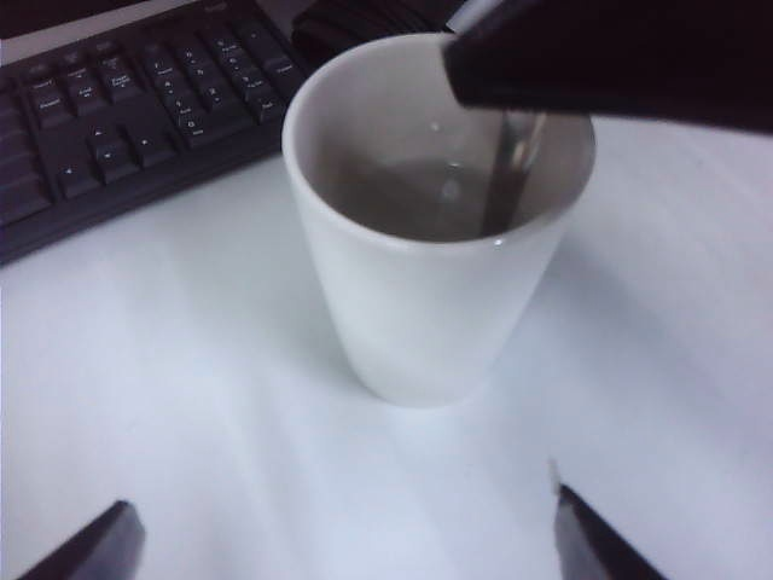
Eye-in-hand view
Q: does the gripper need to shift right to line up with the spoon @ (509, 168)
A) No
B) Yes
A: B) Yes
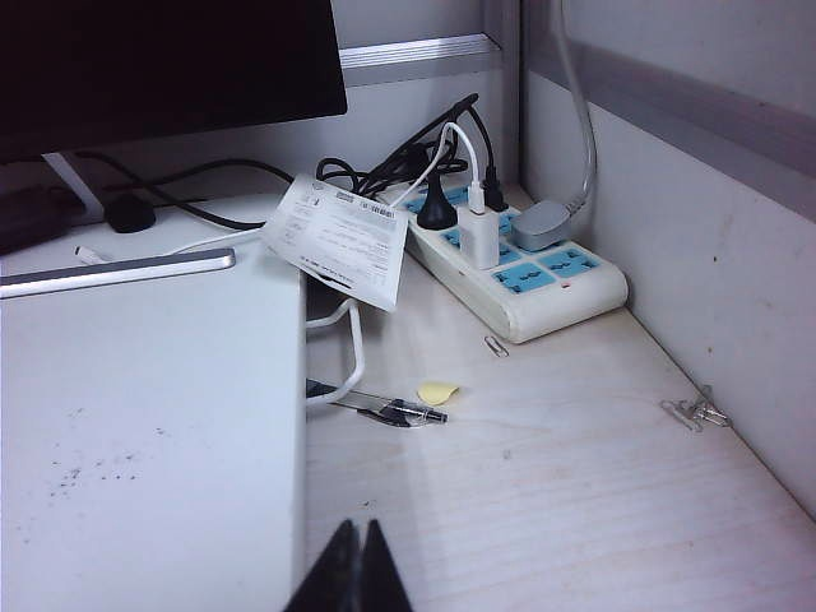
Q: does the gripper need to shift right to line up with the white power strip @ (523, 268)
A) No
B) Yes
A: B) Yes
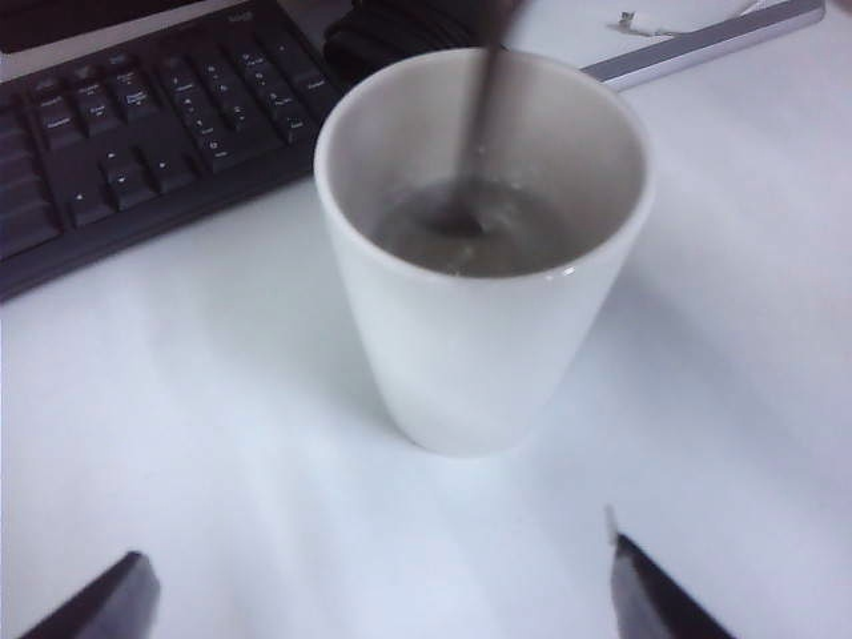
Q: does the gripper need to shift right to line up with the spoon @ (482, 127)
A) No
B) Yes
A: B) Yes
